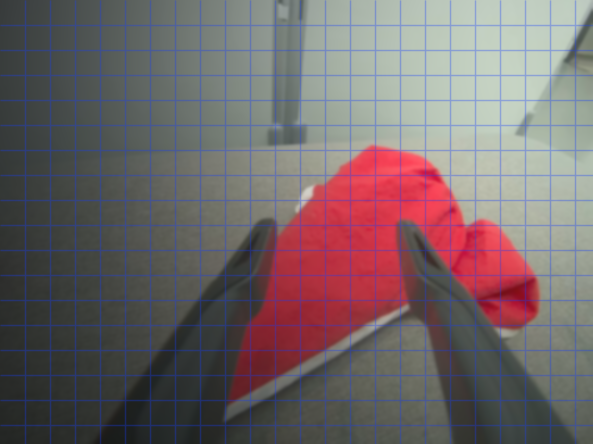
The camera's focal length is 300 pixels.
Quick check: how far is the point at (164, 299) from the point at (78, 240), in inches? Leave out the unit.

3.7

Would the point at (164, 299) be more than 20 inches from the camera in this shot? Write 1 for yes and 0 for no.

0

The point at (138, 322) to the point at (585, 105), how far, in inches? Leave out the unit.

113.1

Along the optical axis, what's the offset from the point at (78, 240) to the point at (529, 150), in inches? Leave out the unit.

8.3

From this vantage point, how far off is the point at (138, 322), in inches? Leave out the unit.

7.9

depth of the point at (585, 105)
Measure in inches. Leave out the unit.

73.7

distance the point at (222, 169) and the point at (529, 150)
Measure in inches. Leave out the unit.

19.1

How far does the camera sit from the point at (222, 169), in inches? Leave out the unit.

13.0

